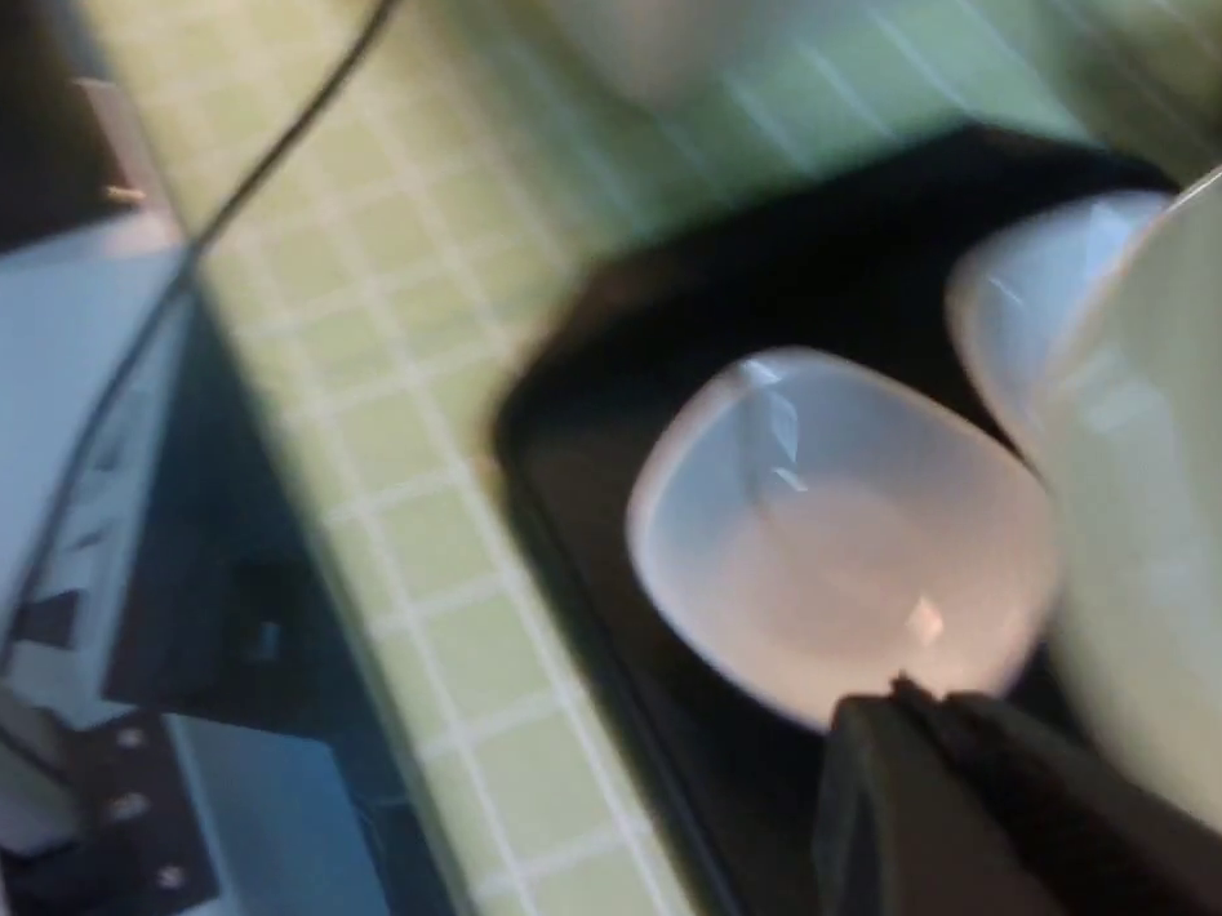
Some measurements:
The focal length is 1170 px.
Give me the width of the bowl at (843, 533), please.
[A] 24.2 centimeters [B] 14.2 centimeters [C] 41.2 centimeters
B
